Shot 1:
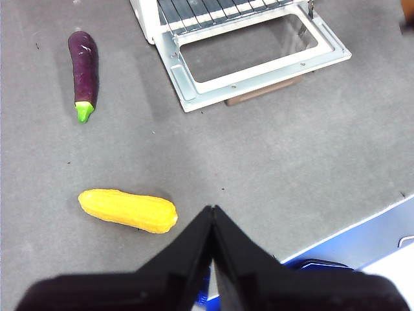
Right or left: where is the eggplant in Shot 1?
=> Left
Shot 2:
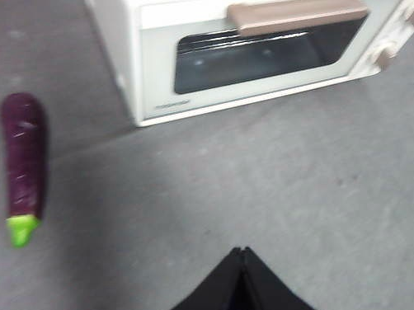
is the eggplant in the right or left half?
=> Left
